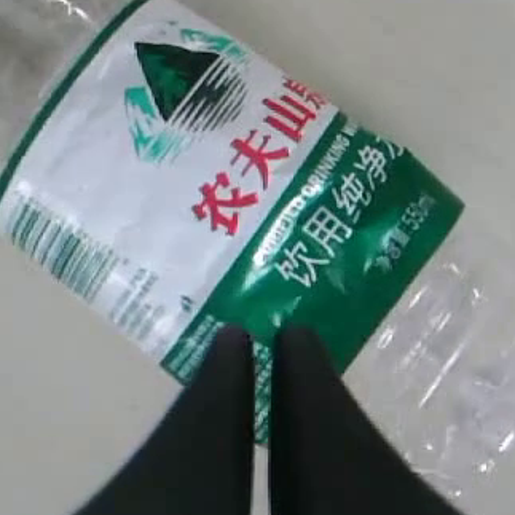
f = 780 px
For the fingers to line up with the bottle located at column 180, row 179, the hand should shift 1.7 centimetres to the left.
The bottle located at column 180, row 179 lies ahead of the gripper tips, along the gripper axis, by 6.1 centimetres.
